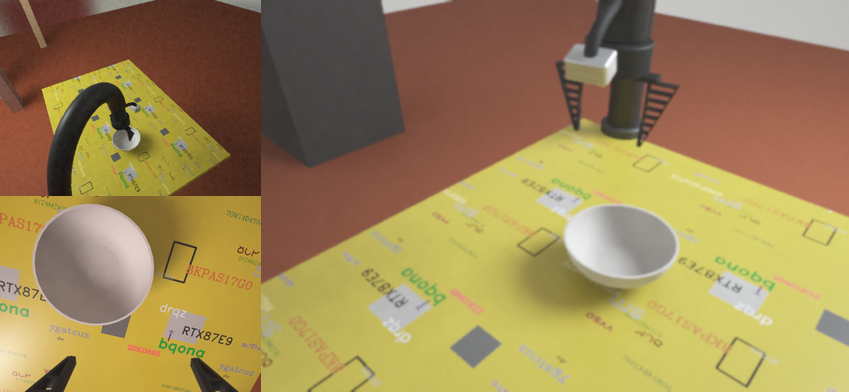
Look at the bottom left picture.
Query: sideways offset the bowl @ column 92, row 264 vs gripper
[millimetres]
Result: left: 59 mm
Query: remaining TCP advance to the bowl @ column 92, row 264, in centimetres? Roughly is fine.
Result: 16 cm
